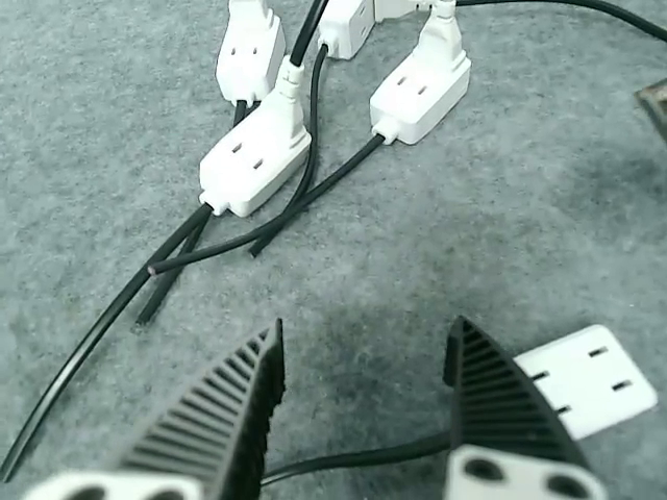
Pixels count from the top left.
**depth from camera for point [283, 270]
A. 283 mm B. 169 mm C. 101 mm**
B

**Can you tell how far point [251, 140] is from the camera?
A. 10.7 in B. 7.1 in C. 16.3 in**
B

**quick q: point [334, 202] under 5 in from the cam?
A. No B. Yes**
A

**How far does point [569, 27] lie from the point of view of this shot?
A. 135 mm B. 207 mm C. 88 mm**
B

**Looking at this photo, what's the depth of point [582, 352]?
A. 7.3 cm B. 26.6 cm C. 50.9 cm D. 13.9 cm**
D

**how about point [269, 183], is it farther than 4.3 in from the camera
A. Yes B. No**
A

